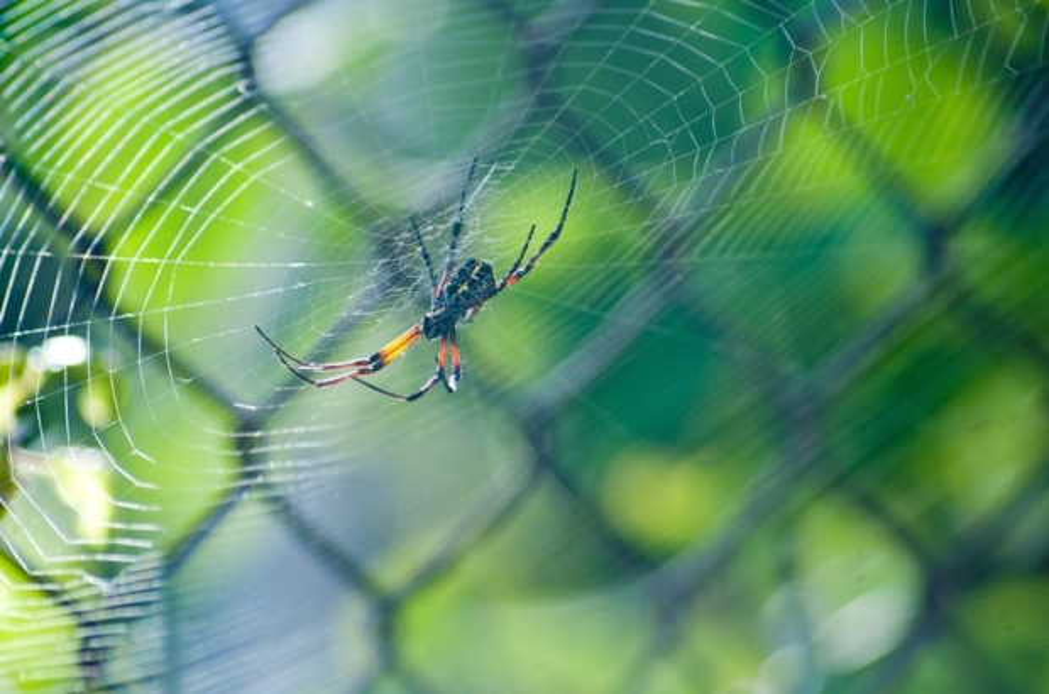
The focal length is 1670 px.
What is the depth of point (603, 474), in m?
0.29
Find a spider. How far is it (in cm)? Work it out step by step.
Position in the image: (442, 310)
Endpoints: (313, 385), (577, 171)
Apparent span = sqrt((577 - 313)^2 + (385 - 171)^2) = 340 px
Real span: about 6.6 cm
Distance = focal length * real span / apparent span = 1670 * 6.6 / 340 = 32.4 cm
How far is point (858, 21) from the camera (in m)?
0.29
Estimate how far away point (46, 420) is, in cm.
25.5
